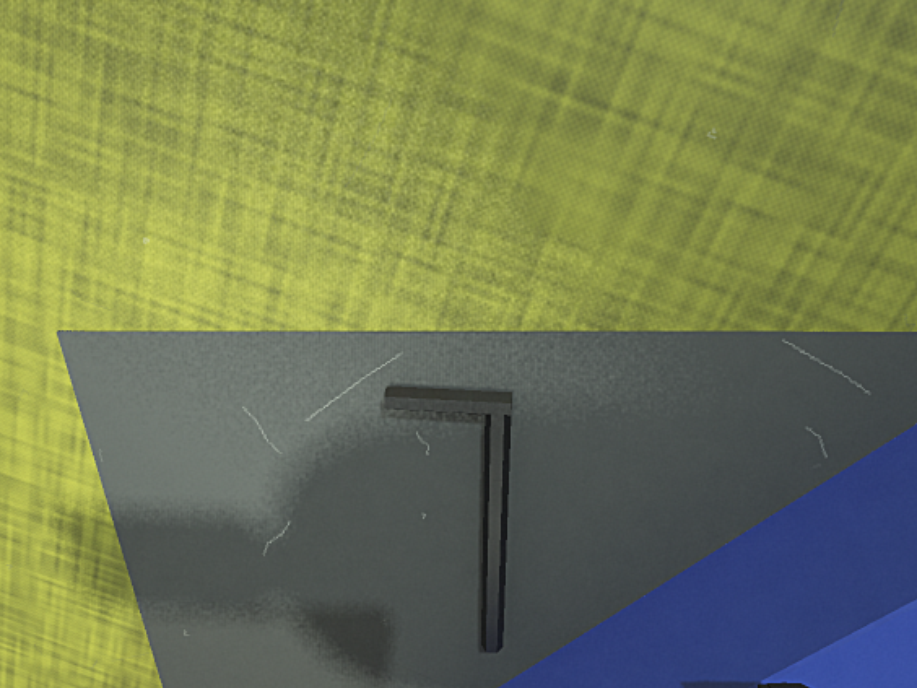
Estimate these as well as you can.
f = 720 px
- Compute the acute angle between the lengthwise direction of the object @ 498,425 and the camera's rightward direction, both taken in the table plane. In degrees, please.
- 90 deg.
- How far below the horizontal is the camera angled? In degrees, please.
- 67 deg.
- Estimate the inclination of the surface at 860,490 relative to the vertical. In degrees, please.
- 0 deg.
